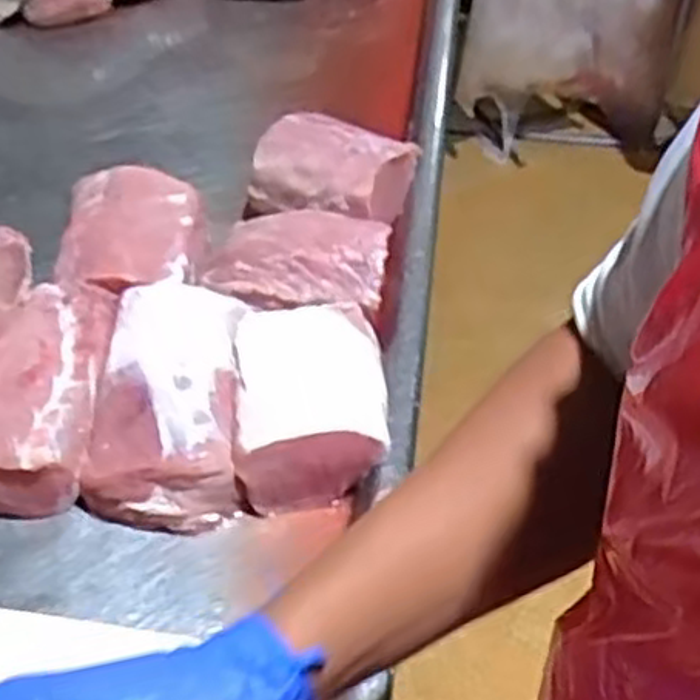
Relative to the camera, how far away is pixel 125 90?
4.840ft

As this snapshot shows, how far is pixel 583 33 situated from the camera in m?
2.682

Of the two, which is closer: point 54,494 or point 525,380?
point 525,380

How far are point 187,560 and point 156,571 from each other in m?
0.024

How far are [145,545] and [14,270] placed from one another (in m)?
0.320

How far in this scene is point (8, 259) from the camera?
3.064ft

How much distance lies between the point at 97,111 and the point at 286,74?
26.7cm

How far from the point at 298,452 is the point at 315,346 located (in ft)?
0.432

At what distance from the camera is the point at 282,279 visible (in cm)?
90.5

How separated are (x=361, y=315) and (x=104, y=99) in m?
0.747

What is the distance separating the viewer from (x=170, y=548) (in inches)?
29.38

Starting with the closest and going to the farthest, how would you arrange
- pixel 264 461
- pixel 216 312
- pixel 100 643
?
pixel 100 643 → pixel 264 461 → pixel 216 312

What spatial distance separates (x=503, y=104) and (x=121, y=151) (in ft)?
5.806

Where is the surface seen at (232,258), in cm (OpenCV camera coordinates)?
(-10.6, -7.9, 93.7)

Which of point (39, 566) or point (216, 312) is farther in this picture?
point (216, 312)

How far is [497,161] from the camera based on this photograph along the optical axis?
9.313 feet

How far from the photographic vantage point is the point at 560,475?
1.354 ft

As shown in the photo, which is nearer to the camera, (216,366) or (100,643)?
(100,643)

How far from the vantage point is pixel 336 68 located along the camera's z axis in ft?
5.083

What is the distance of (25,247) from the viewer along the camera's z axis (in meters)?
0.947

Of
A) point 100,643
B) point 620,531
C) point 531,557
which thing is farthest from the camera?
point 100,643

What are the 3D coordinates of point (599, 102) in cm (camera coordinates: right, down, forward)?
(67.5, -65.4, 274.9)

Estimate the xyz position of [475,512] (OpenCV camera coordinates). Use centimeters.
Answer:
(5.2, 6.7, 39.9)
